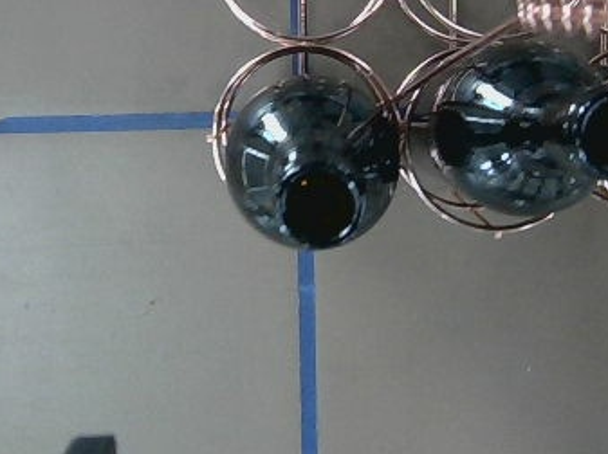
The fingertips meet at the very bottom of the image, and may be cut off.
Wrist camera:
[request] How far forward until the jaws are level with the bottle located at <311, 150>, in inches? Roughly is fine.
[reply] About 4 inches
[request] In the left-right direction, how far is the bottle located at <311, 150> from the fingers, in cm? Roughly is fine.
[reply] 1 centimeter left
